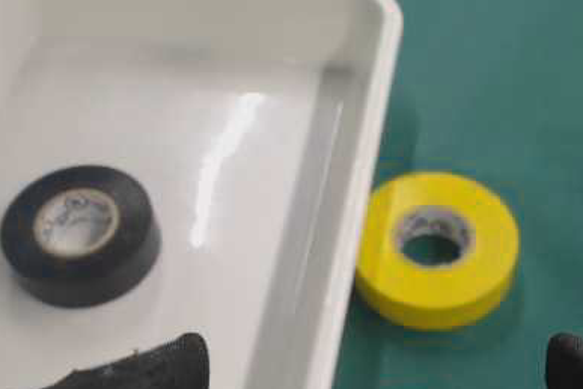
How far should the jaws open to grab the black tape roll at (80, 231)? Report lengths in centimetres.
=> It's about 6.4 centimetres across.
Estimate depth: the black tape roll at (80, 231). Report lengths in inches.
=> Its depth is about 16.6 inches.
